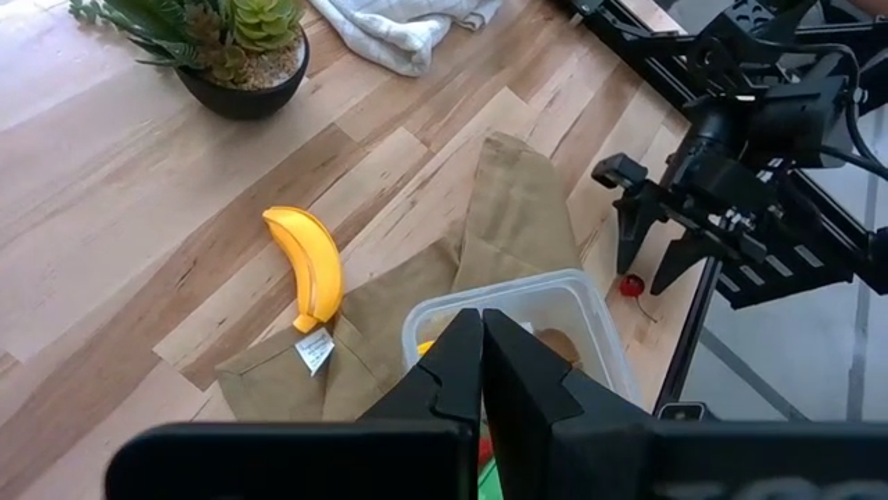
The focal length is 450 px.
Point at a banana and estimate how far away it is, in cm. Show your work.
Location: (300, 235)
Edges: (292, 207), (324, 320)
Span in the image = sqrt((324 - 292)^2 + (320 - 207)^2) = 117 px
Real span ≈ 8.9 cm
Distance = focal length * real span / span in the image = 450 * 8.9 / 117 = 34.2 cm
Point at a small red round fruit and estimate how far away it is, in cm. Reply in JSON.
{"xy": [630, 284], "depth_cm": 46.3}
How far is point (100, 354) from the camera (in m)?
0.28
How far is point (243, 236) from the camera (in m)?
0.34
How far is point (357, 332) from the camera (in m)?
0.33
